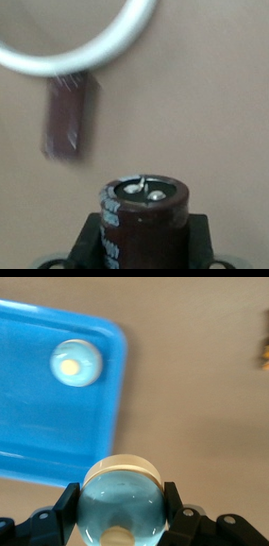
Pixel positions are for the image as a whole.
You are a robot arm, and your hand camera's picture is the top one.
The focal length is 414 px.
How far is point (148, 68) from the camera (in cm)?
30.3
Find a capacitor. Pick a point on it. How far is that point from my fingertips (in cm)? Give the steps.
Where the fingertips would meet: at (146, 251), depth ≈ 16.4 cm
Capacitor: at (142, 251), depth ≈ 12.5 cm
Forward = object depth − fingertip depth = 12.5 − 16.4 = -3.9 cm
Right of the fingertips ≈ 0.1 cm
Down from the fingertips ≈ -1.5 cm
Distance = √(forward² + right² + down²) = √((-3.9)² + 0.1² + (-1.5)²) = 4.2 cm
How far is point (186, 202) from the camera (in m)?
0.135
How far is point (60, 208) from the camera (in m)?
0.321
